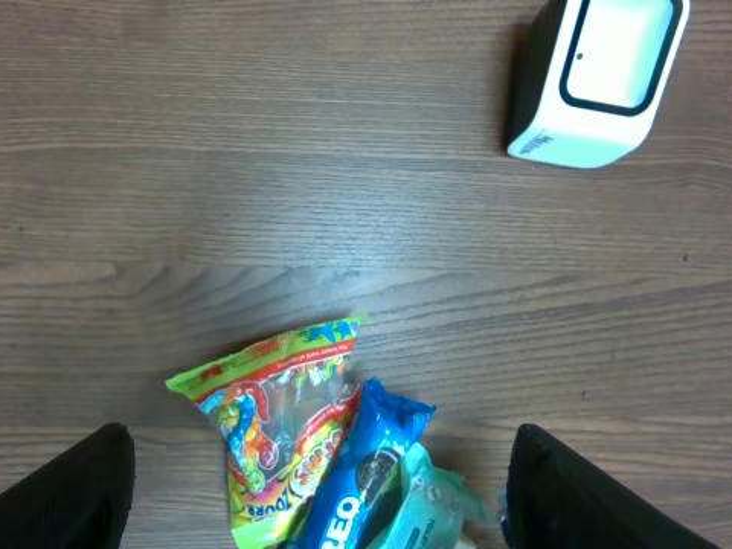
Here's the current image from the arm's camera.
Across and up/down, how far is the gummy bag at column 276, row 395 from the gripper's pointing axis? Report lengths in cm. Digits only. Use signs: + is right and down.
[-2.5, 14.4]

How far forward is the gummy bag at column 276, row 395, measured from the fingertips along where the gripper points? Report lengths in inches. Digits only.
7.5

